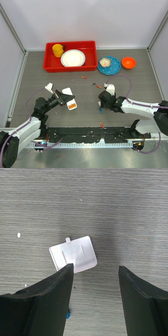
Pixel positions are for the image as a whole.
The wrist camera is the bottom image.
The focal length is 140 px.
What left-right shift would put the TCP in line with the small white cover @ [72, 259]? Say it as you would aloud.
Three centimetres to the left.

